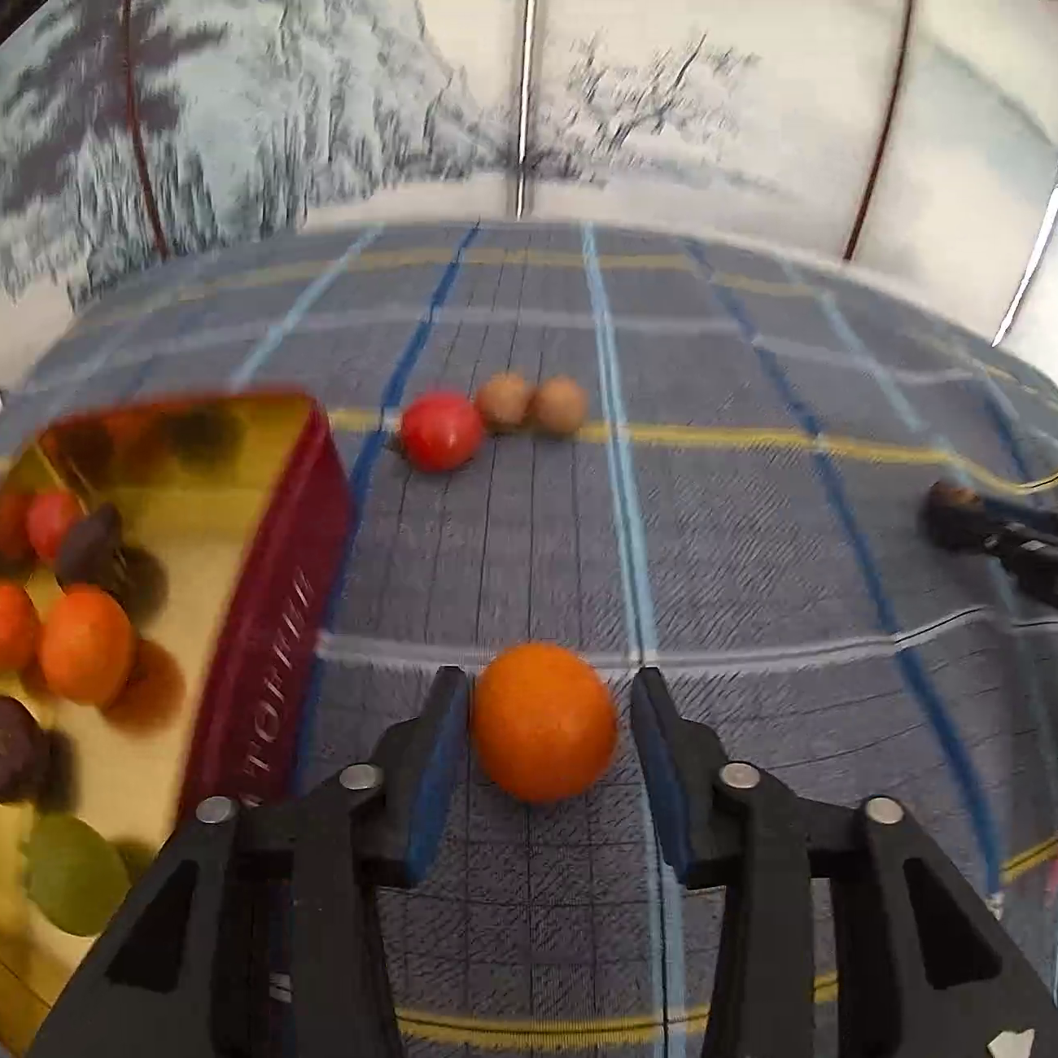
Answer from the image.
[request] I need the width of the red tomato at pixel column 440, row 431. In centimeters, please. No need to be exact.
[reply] Just about 3 centimeters.
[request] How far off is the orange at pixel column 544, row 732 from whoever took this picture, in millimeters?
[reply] Depth: 106 millimeters.
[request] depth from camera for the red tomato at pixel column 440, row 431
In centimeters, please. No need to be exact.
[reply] That's 18 centimeters.
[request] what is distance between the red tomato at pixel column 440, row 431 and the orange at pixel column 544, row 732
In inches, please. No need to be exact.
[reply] They're about 5 inches apart.
